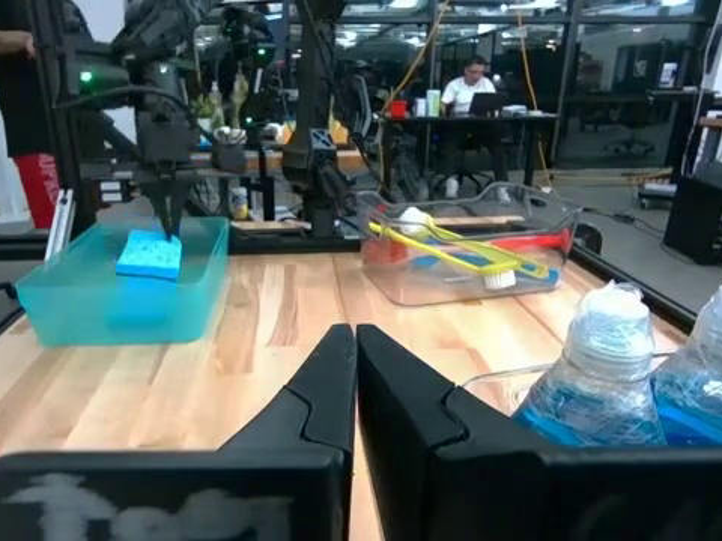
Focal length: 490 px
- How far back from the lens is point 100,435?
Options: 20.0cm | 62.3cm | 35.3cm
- 35.3cm
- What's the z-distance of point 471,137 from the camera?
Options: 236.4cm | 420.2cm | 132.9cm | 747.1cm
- 420.2cm
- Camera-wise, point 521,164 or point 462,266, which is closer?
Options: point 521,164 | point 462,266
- point 462,266
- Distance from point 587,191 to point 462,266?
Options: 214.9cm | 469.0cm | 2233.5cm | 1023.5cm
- 469.0cm
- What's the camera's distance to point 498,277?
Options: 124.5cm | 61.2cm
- 61.2cm
